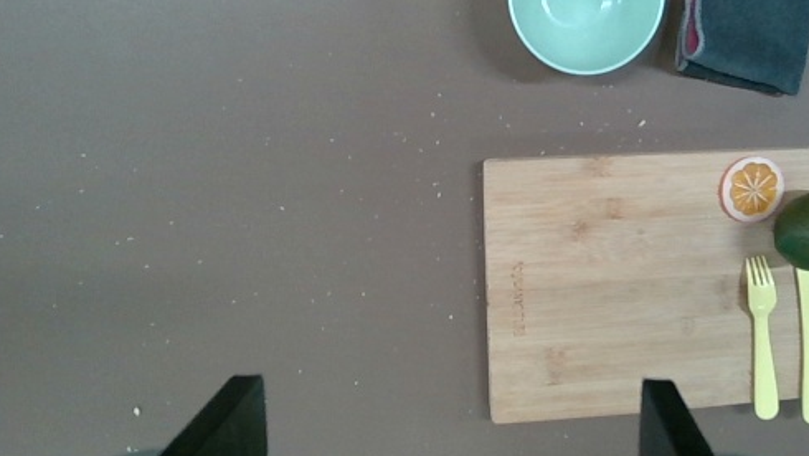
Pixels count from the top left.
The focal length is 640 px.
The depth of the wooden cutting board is 554mm.
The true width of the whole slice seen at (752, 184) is 57mm.
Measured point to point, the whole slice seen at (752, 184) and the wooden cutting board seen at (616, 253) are 132mm apart.
